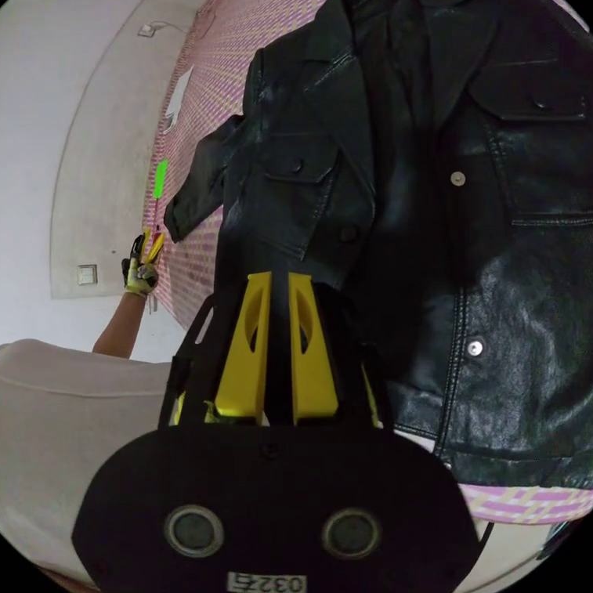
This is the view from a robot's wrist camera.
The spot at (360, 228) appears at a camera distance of 177 mm.
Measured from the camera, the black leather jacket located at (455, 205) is 122 mm away.
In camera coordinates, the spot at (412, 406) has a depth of 154 mm.
